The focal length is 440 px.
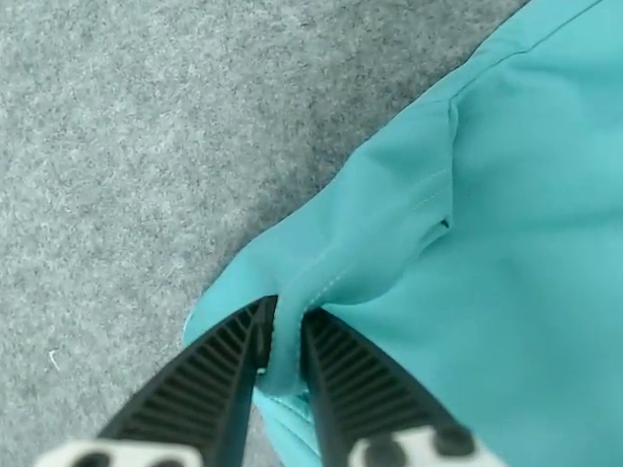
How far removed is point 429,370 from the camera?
17.3 centimetres

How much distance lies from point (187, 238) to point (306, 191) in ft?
0.20

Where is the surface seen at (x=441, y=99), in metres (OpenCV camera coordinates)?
(0.049, -0.051, 0.170)

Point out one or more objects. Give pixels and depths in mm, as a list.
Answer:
- teal shirt (468, 243): 173 mm

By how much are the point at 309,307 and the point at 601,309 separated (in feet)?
0.38

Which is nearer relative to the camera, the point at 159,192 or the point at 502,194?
the point at 502,194

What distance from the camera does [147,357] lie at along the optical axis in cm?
21.1

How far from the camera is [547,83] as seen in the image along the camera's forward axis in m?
0.17

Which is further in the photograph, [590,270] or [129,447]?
[590,270]

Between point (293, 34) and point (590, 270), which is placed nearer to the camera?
point (590, 270)

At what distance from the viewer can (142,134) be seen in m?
0.21

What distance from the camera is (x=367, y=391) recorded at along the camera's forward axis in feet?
0.30

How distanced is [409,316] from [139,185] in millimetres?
137

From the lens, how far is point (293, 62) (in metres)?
0.20

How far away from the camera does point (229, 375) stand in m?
0.10

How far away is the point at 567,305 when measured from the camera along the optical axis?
0.548ft

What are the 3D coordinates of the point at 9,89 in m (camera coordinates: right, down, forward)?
(-0.153, -0.073, 0.224)

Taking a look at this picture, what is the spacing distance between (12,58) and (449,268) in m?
0.23
